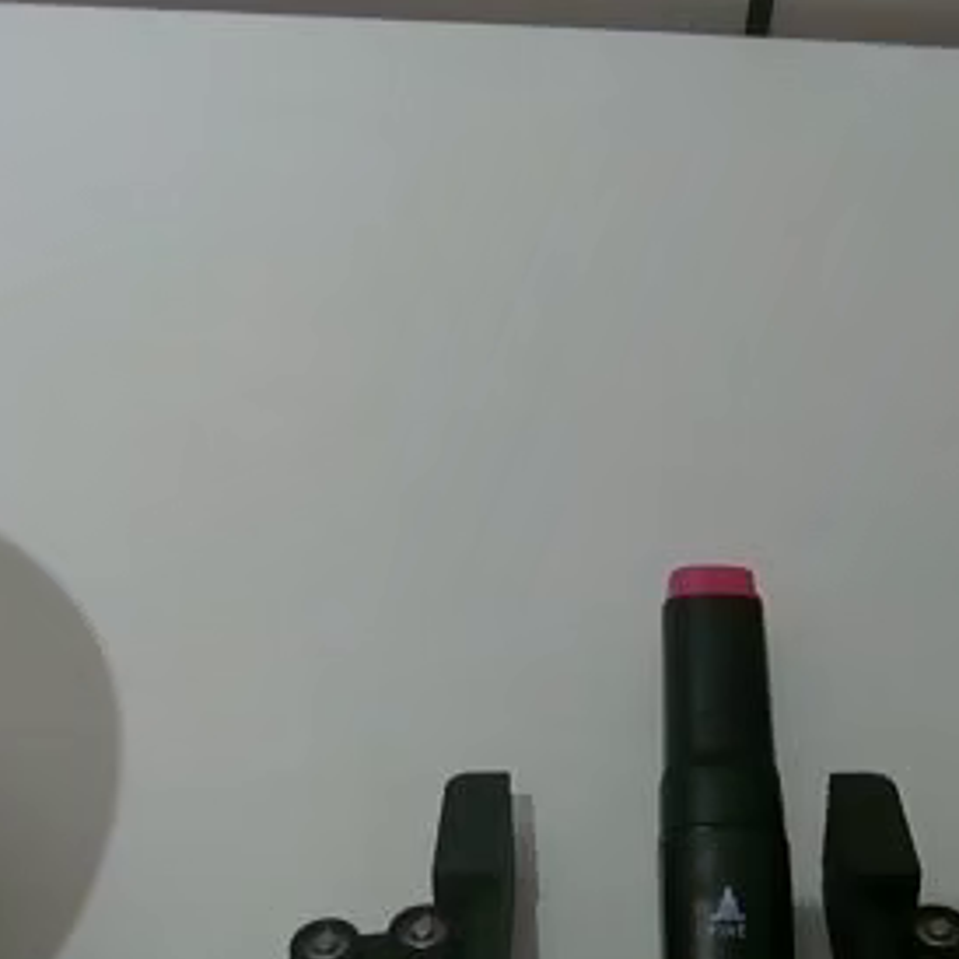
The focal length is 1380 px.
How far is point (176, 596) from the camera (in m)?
0.188
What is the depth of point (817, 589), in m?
0.190
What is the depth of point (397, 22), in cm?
24.5
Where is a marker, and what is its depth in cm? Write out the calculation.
Location: (729, 911)
Endpoints: (662, 844), (784, 840)
Apparent span = sqrt((784 - 662)^2 + (844 - 840)^2) = 122 px
Physical span: about 1.4 cm
Distance from the camera = focal length * physical span / apparent span = 1380 * 1.4 / 122 = 15.8 cm
